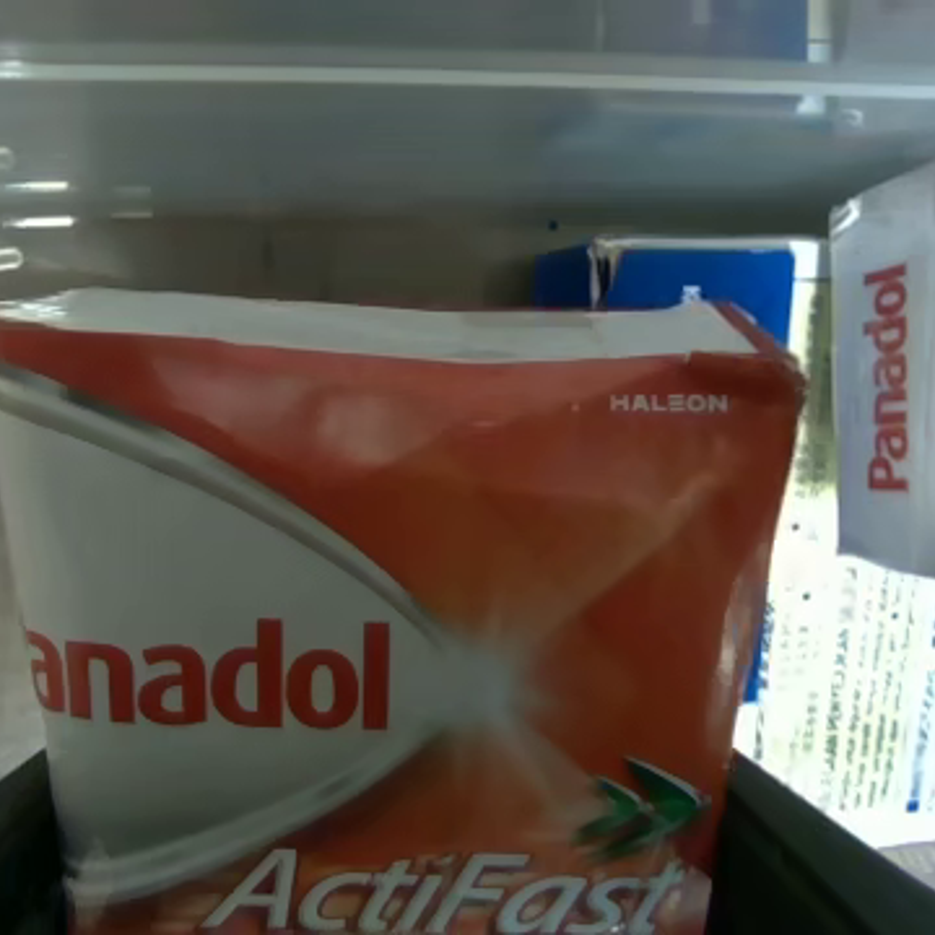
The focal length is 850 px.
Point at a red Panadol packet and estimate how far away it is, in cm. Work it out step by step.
Position in the image: (390, 528)
Endpoints: (23, 611), (760, 615)
Size in pixels = √((760 − 23)² + (615 − 611)²) = 737 px
True size ≈ 5.8 cm
Depth = focal length × true size ÷ size in pixels = 850 × 5.8 ÷ 737 = 6.7 cm
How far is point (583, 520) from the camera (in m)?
0.06
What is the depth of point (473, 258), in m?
0.14
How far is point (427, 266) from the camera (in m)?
0.14
